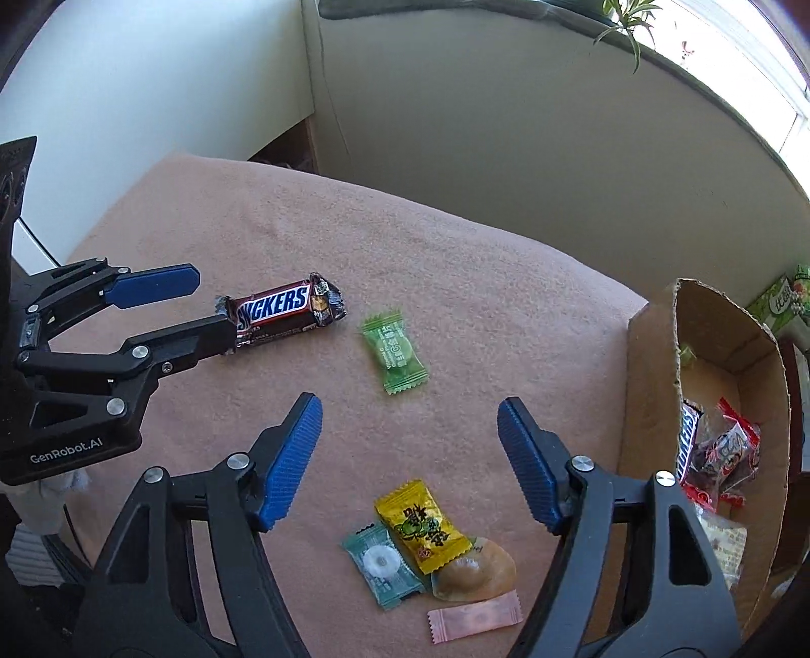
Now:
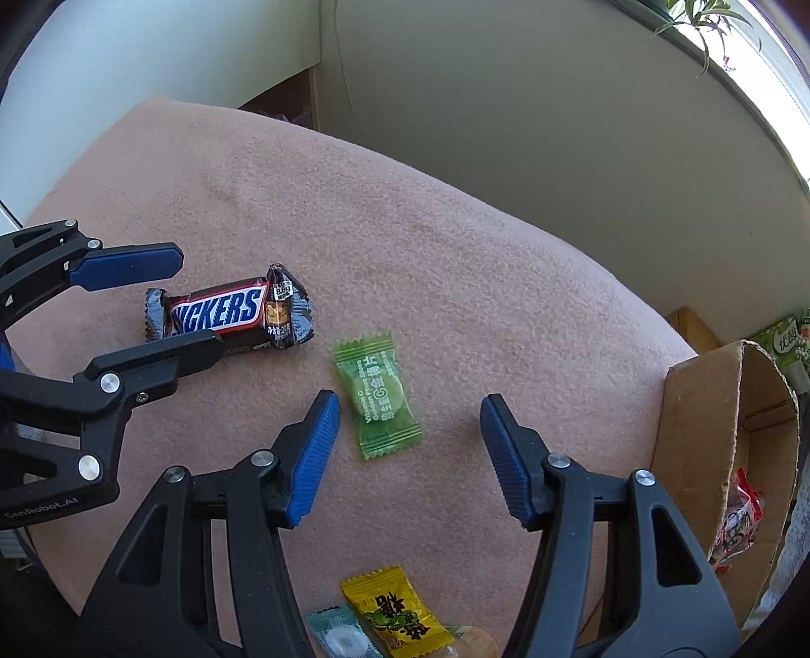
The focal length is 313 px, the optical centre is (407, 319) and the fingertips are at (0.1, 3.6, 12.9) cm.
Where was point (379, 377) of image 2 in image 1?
[393, 338]
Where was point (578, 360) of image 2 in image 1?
[542, 318]
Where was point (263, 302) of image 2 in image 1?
[309, 295]
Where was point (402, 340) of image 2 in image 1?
[408, 314]
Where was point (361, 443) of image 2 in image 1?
[384, 384]
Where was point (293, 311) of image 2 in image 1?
[330, 301]
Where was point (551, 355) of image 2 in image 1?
[519, 315]
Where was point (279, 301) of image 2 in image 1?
[319, 295]
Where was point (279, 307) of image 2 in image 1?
[319, 299]
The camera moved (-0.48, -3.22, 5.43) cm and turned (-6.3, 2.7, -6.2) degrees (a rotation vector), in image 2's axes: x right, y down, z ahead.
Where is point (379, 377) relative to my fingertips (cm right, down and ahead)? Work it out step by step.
Match in image 1: (393, 338)
Lens distortion: small
With the camera's turn undone = (393, 338) rotated by (6.3, -2.7, 6.2) degrees = (378, 301)
Shift in y = 301 - 377 = -76 px
Pixels from centre = 301 - 319 = -18 px
Depth = (focal length × move down - pixels from centre × move ahead) / shift = (313 × (-3.22) - (-18) × 5.43) / (-76) = (-1007.86 - (-97.74)) / (-76) = -910.12 / (-76) = 12.0 cm
Right of the camera = (x - centre x) × depth / focal length = (379 - 407) × 12.0 / 313 = -1.1 cm
Down from the camera = (y - centre y) × depth / focal length = (377 - 319) × 12.0 / 313 = 2.2 cm
Offset = (right, down, depth) - fingertips = (-1.1, 2.2, 12.0) - (0.1, 3.6, 12.9) = (-1.2, -1.4, -0.9) cm
Between the fingers? maybe
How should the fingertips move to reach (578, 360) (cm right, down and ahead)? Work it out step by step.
Match in image 1: (542, 318)
Lens distortion: noticeable, but triangulation still works here
With the camera's turn undone = (542, 318) rotated by (6.3, -2.7, 6.2) degrees = (527, 297)
Shift in y = 297 - 360 = -63 px
Pixels from centre = 297 - 319 = -22 px
Depth = (focal length × move down - pixels from centre × move ahead) / shift = (313 × (-3.22) - (-22) × 5.43) / (-63) = (-1007.86 - (-119.46)) / (-63) = -888.4 / (-63) = 14.1 cm
Right of the camera ≈ 8.7 cm
Down from the camera ≈ 2.1 cm
Offset = (right, down, depth) - fingertips = (8.7, 2.1, 14.1) - (0.1, 3.6, 12.9) = (8.6, -1.5, 1.2) cm
Between the fingers? no
